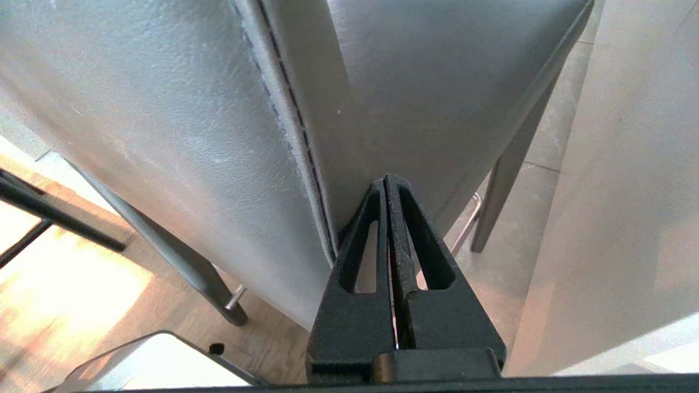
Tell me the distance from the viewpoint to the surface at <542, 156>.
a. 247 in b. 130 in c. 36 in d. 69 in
c.
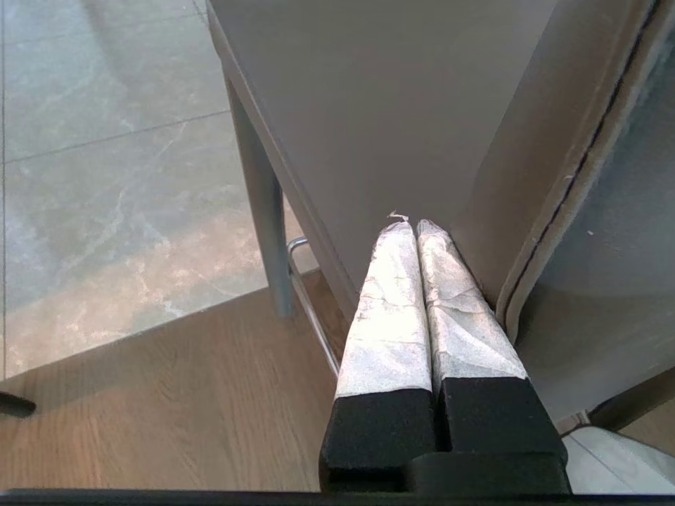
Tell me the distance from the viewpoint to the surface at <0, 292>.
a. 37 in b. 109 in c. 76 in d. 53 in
a.
